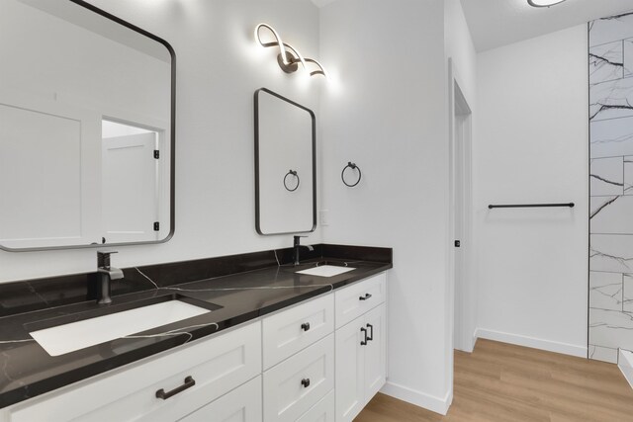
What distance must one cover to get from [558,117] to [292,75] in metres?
2.26

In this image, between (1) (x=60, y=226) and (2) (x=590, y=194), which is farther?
(2) (x=590, y=194)

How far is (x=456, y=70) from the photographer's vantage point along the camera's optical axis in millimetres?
2154

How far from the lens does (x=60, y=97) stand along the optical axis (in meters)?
1.13

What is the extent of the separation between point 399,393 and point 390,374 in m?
0.12

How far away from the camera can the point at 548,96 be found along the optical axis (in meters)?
2.79

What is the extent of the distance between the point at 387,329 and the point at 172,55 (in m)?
1.91

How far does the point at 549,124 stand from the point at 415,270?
192cm

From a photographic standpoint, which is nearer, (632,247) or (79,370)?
(79,370)

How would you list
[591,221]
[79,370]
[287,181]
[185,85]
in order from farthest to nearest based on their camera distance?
[591,221]
[287,181]
[185,85]
[79,370]

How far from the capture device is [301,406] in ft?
4.32

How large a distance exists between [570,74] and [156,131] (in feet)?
10.4

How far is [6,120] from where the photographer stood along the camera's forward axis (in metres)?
1.02

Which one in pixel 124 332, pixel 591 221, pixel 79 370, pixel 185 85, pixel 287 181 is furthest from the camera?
pixel 591 221

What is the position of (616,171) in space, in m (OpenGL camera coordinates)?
(2.29, 0.30, -2.51)

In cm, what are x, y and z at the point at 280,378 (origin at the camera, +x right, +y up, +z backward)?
(-13, -61, -120)

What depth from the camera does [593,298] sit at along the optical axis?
260cm

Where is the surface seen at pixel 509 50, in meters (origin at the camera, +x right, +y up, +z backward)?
(1.73, 1.44, -2.95)

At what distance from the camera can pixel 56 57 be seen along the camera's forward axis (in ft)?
3.71

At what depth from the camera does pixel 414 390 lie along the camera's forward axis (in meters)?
2.00

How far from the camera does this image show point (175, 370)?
0.86 meters

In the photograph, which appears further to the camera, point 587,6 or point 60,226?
point 587,6

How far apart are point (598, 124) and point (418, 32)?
68.7 inches
